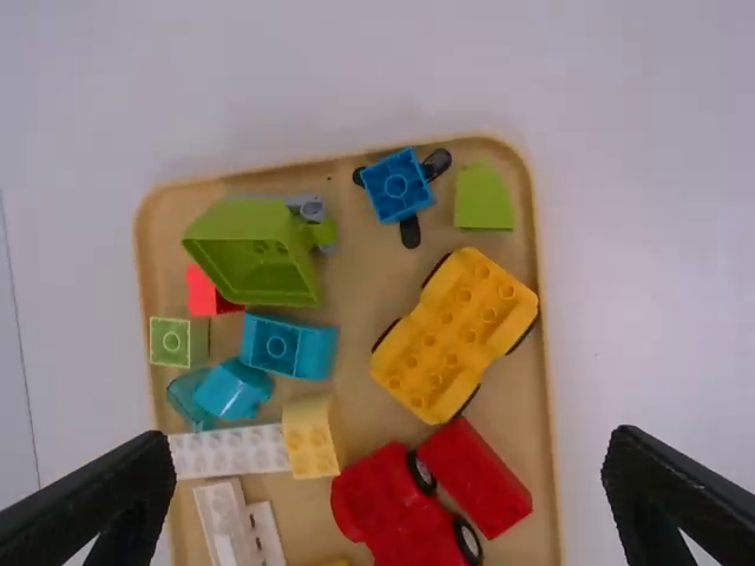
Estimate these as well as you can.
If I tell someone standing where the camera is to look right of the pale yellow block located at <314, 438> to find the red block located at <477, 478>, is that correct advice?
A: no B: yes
B

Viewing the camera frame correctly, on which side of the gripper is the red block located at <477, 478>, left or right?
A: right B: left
A

